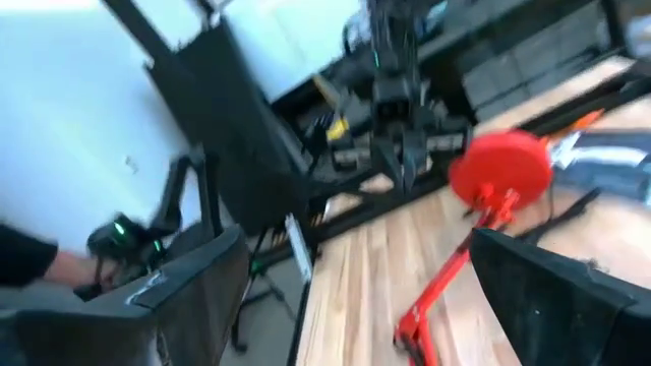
Which is the more distant of pixel column 271, row 164 and pixel column 84, row 226? Answer: Pixel column 84, row 226.
Estimate the real-world distance between pixel column 269, row 72 and pixel column 385, row 114. Answer: 219.3 cm.
Using depth, how far is pixel column 271, row 164 from pixel column 75, row 163? Answer: 162.1 cm.
Which of pixel column 385, row 114 or pixel column 589, row 302 is the shorter distance from the camera? Answer: Pixel column 589, row 302.
How far does pixel column 402, row 50 sit from pixel column 589, row 302? Answer: 41.1 cm.
Find the depth of pixel column 75, row 163. Answer: 177.9 cm.
